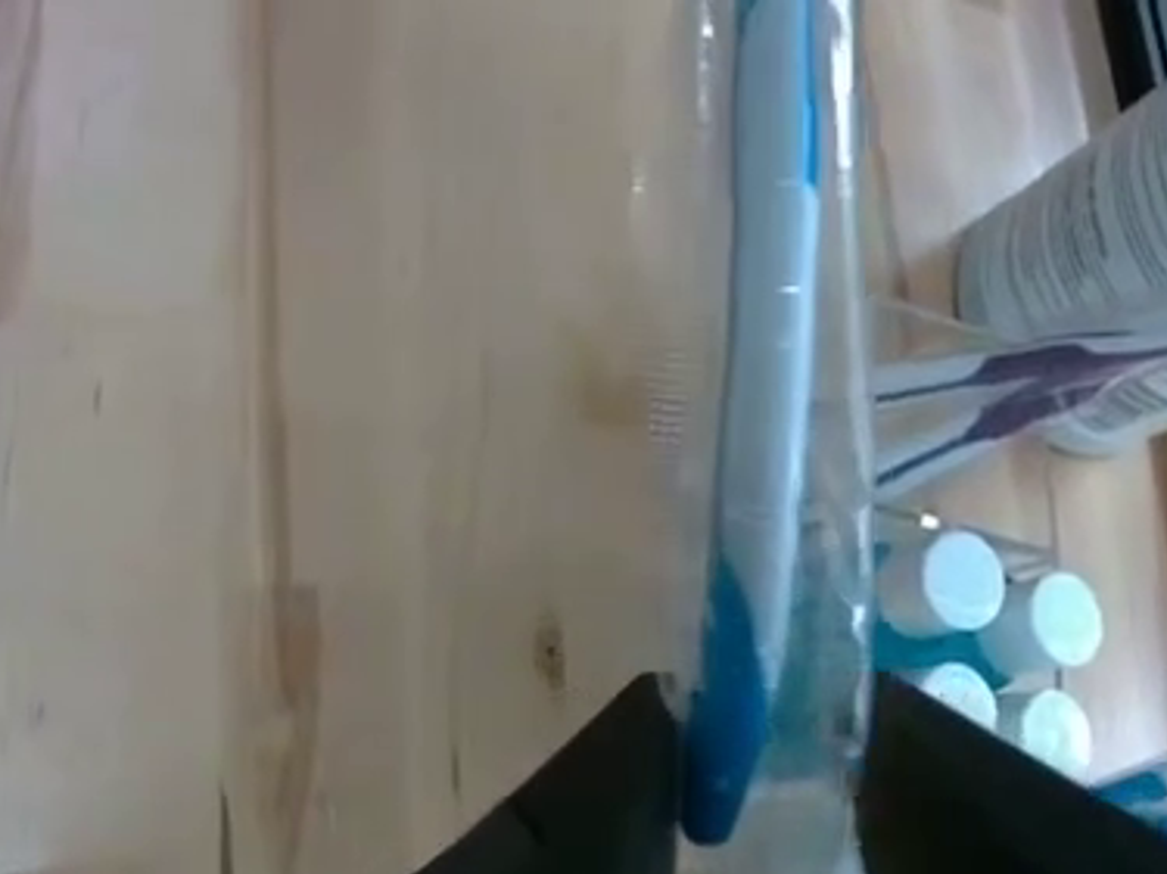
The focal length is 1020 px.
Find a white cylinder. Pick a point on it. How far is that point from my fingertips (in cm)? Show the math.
Where the fingertips would meet: at (784, 725), depth ≈ 10.9 cm
White cylinder: at (944, 570), depth ≈ 22.4 cm
Forward = object depth - fingertip depth = 22.4 - 10.9 = 11.5 cm
Right of the fingertips ≈ 4.6 cm
Down from the fingertips ≈ -1.5 cm
Distance = sqrt(forward^2 + right^2 + down^2) = sqrt(11.5^2 + 4.6^2 + (-1.5)^2) = 12.5 cm
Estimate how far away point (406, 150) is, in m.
0.295
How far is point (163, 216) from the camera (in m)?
0.262
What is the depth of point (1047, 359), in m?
0.248
